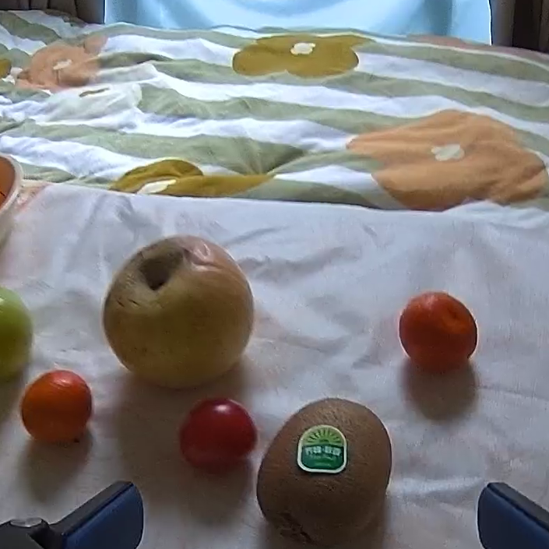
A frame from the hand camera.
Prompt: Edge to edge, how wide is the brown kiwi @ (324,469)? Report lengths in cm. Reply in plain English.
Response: To fit around the brown kiwi @ (324,469), the fingers should spread 4.9 cm.

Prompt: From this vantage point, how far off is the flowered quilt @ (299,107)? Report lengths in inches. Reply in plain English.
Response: The distance between the lens and the flowered quilt @ (299,107) is 35.7 in.

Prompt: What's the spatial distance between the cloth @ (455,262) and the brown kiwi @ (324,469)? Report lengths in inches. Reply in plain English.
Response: The segment joining the cloth @ (455,262) and the brown kiwi @ (324,469) has a length of 7.2 in.

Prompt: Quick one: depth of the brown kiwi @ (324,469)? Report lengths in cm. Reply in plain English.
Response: The range from the camera to the brown kiwi @ (324,469) is 21.1 cm.

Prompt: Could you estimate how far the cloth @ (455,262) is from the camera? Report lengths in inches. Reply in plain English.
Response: Relative to the camera, the cloth @ (455,262) sits at a depth of 13.4 in.

